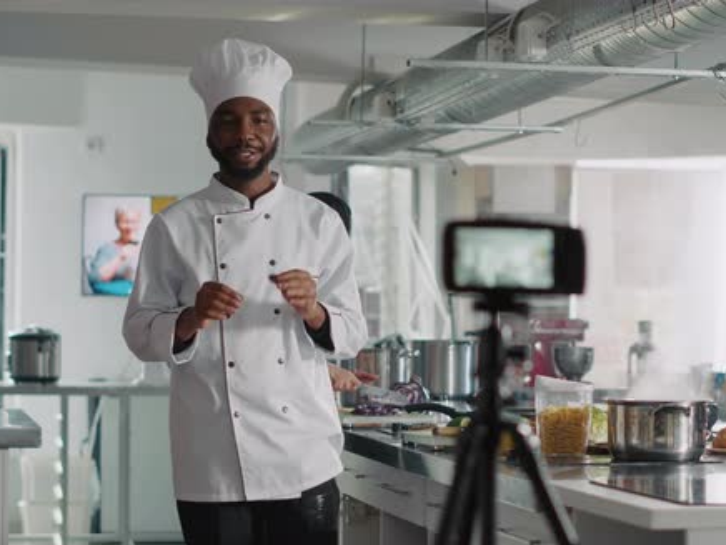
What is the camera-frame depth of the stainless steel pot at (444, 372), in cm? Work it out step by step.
Edge pixels: (412, 369), (476, 369)
True size across the line of sight ≈ 26.4 cm
Apparent size = 476 - 412 = 64 px
Focal length ≈ 1600 px
Distance = focal length · true size / apparent size = 1600 · 26.4 / 64 = 660.0 cm
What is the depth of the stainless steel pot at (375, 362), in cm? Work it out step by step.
Edge pixels: (339, 394), (413, 361)
True size across the line of sight ≈ 31.1 cm
Apparent size = √((413 - 339)² + (394 - 361)²) = 81 px
Distance = focal length · true size / apparent size = 1600 · 31.1 / 81 = 614.3 cm
